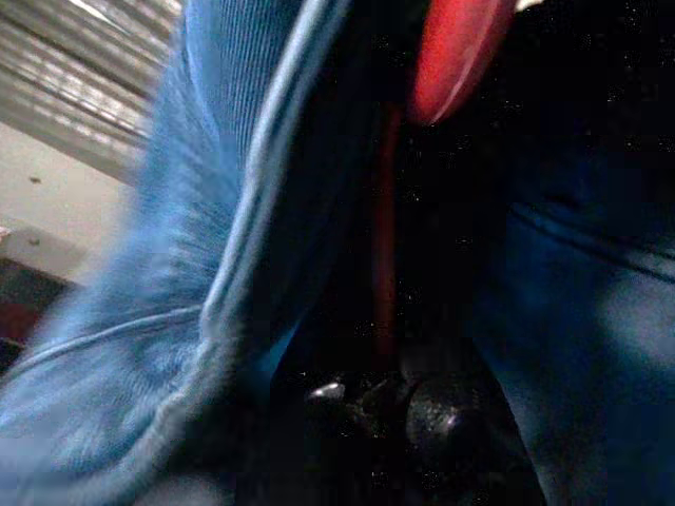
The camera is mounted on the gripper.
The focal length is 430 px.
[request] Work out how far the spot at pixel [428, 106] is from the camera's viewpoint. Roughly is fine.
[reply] About 6 cm.
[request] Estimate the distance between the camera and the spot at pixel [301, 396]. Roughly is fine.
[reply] About 6 cm.
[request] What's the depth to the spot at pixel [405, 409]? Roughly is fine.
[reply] About 6 cm.
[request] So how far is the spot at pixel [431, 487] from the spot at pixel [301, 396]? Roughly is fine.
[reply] About 2 cm.
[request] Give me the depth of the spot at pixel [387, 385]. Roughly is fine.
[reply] About 6 cm.
